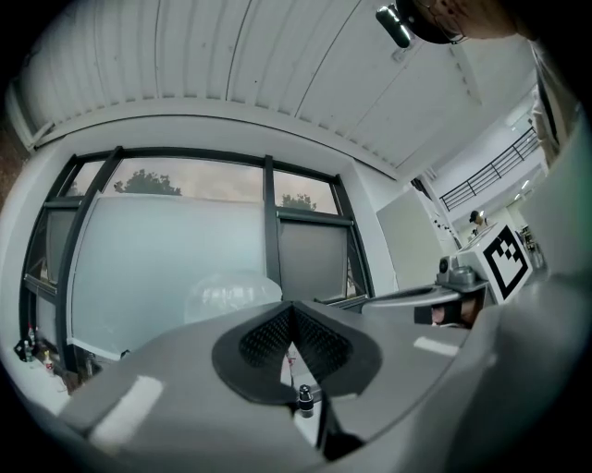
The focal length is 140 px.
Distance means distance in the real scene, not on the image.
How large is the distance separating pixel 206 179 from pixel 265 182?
53.6 centimetres

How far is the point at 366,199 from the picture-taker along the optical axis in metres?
1.325

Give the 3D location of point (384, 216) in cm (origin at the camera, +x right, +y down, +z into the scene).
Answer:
(83.6, -15.5, 113.7)

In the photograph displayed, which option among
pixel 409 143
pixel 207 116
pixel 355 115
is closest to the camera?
pixel 207 116

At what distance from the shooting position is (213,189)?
3.548 ft

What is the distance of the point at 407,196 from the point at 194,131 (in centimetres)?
195.9

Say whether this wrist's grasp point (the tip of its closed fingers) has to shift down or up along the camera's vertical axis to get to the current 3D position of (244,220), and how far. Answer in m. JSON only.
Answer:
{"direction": "up", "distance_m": 0.157}

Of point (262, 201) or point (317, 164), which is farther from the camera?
point (317, 164)

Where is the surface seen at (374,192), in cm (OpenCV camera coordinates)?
(91.9, -46.4, 141.5)

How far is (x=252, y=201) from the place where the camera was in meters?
1.156

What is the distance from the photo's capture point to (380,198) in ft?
4.766

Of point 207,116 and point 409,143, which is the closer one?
point 207,116

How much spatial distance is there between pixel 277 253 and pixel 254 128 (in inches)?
44.95

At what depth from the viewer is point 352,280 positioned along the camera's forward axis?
1.333m

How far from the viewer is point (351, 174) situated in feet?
5.032

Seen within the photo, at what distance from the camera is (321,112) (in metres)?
1.221

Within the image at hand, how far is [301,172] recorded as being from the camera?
1.571 meters

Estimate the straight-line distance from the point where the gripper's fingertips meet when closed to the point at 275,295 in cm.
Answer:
28.0

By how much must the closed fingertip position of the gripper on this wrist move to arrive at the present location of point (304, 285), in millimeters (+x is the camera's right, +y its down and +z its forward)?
(93, 388, 1016)

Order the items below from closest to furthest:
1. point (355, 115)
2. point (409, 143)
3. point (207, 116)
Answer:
point (207, 116), point (355, 115), point (409, 143)

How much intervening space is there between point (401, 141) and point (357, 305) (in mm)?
2281

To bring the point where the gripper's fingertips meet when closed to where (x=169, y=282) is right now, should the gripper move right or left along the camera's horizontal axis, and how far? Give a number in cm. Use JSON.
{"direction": "left", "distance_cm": 79.5}

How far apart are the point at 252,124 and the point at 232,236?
1.057 meters

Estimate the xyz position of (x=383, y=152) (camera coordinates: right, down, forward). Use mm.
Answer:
(1382, -1234, 1735)

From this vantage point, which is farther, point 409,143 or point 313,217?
point 409,143

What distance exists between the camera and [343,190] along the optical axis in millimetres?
1624

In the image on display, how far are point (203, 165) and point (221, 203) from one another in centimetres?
52.0
